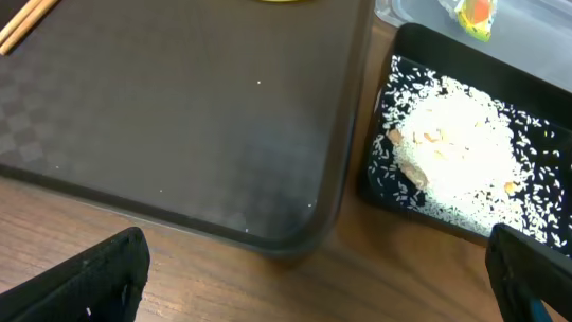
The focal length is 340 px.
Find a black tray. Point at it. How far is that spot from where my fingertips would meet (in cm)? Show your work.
Where the fingertips would meet: at (309, 255), depth ≈ 9.5 cm
Black tray: at (166, 106), depth ≈ 27.8 cm
Ahead = object depth − fingertip depth = 27.8 − 9.5 = 18.3 cm
Right of the fingertips ≈ -11.6 cm
Down from the fingertips ≈ -5.3 cm
Total distance = √(ahead² + right² + down²) = √(18.3² + (-11.6)² + (-5.3)²) = 22.3 cm
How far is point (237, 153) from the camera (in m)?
0.28
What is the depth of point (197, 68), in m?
0.30
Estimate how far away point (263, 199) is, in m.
0.27
